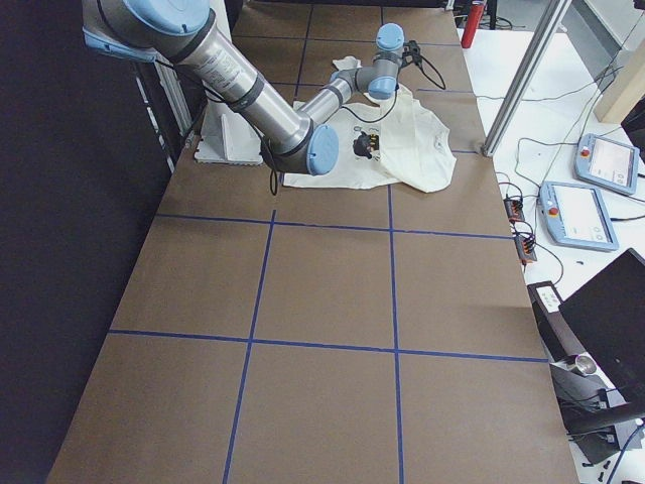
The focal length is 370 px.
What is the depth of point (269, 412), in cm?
91.8
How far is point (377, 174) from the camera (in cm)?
138.0
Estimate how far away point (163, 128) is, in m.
1.38
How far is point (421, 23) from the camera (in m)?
2.06
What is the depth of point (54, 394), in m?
0.90
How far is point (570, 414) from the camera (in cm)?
99.6
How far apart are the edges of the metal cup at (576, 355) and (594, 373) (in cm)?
6.6
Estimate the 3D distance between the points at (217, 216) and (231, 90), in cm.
63.8
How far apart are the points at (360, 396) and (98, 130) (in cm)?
97.0
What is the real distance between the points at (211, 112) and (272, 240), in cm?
54.6
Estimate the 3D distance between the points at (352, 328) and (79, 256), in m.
0.74
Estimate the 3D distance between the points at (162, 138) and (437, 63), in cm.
133.4
